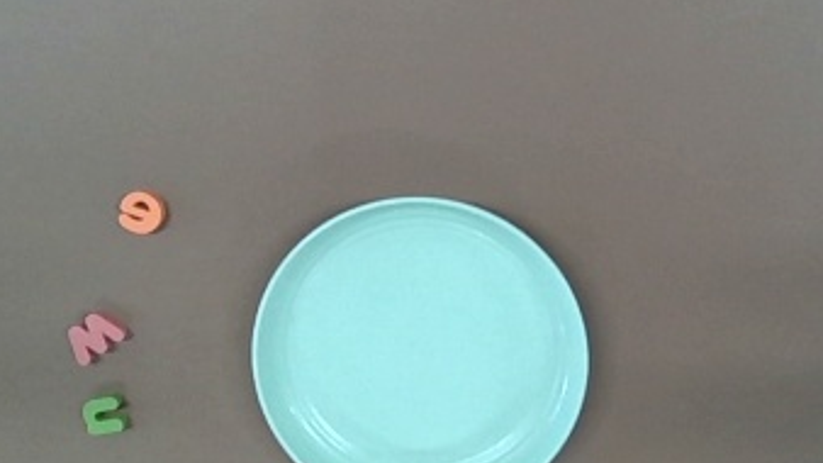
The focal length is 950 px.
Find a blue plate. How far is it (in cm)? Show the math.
Location: (417, 330)
Endpoints: (254, 356), (588, 356)
Apparent span = 588 − 254 = 334 px
Actual span ≈ 19.7 cm
Distance from the camera = focal length × actual span ÷ apparent span = 950 × 19.7 ÷ 334 = 56.0 cm
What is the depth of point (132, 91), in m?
0.554
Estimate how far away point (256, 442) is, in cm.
59.6
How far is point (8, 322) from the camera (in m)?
0.587
